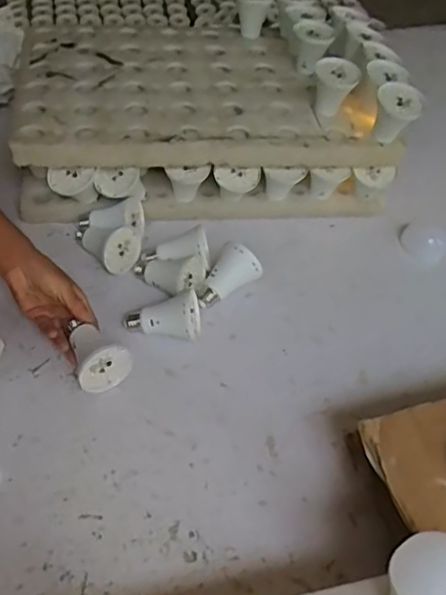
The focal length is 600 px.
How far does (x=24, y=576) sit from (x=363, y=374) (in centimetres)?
44.9

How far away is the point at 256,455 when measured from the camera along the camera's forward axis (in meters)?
0.670

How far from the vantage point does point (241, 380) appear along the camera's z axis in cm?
73.6

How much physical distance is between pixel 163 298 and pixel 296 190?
11.80 inches

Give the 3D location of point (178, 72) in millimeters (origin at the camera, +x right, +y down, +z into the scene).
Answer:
(-76, -378, 1014)

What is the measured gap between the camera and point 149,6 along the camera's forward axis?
222.4 centimetres

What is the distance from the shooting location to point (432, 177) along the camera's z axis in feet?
3.414

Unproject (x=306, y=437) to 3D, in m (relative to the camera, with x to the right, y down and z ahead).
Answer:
(0.095, 0.159, 0.690)

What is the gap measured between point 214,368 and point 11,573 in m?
0.314

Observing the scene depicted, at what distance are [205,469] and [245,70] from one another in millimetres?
677

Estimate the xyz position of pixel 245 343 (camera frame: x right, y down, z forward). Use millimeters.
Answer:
(29, 58, 773)

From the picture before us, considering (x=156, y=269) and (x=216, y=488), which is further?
(x=156, y=269)

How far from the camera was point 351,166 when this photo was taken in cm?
91.5

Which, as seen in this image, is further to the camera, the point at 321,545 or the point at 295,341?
the point at 295,341

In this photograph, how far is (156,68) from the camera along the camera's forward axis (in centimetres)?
100.7

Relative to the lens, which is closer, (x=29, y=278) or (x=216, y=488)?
(x=216, y=488)

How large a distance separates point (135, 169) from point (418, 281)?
1.434 feet

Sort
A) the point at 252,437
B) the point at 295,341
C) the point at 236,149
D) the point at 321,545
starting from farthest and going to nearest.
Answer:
1. the point at 236,149
2. the point at 295,341
3. the point at 252,437
4. the point at 321,545

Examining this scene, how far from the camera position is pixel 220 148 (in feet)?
2.836

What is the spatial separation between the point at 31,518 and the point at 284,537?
0.829 ft

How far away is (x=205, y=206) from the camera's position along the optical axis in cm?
93.3

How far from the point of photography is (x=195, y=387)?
0.725m

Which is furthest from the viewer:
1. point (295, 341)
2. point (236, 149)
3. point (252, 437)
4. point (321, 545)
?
point (236, 149)
